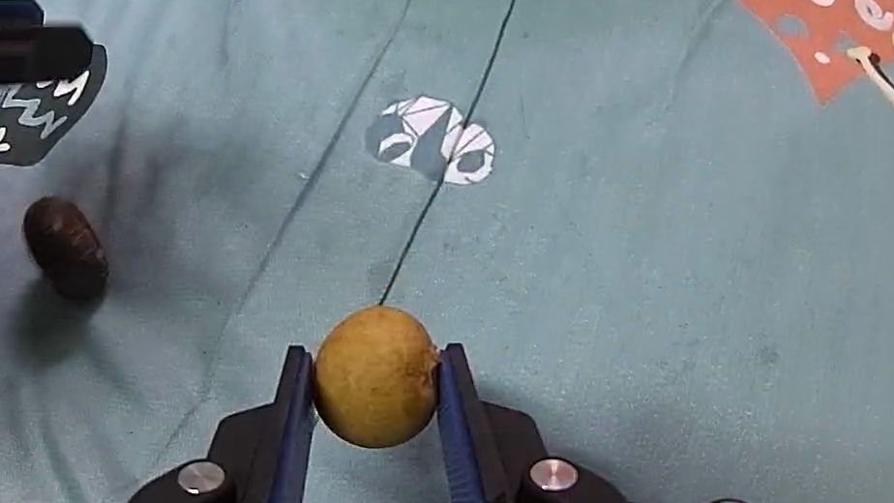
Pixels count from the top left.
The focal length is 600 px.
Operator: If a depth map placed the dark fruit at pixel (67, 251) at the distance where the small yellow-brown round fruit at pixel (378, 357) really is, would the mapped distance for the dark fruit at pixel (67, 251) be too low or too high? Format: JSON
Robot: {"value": "too low"}
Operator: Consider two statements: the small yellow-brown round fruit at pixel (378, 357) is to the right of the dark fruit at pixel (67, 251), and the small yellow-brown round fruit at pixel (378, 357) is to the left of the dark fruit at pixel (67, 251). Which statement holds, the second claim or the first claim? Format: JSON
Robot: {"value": "the first claim"}
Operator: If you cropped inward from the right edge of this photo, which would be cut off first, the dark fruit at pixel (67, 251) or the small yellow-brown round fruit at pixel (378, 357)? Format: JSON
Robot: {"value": "the small yellow-brown round fruit"}
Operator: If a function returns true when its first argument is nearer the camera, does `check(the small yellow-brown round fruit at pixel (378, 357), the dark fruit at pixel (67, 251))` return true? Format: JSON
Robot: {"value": "yes"}
